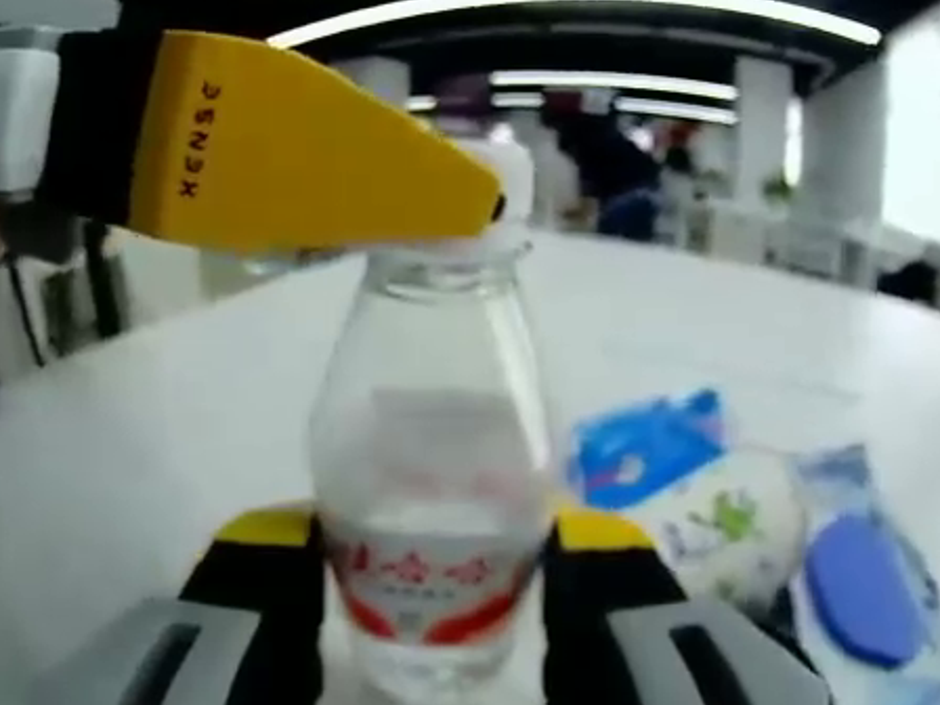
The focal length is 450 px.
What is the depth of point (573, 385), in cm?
34.4
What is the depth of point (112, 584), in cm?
14.3
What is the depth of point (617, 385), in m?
0.342
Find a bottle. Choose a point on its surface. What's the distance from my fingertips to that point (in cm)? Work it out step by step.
Where the fingertips would meet: pixel (463, 492), depth ≈ 12.8 cm
Bottle: pixel (433, 454), depth ≈ 7.6 cm
Forward = object depth - fingertip depth = 7.6 - 12.8 = -5.2 cm
Right of the fingertips ≈ -1.0 cm
Down from the fingertips ≈ -3.0 cm
Straight-line distance = √(forward² + right² + down²) = √((-5.2)² + (-1.0)² + (-3.0)²) = 6.1 cm
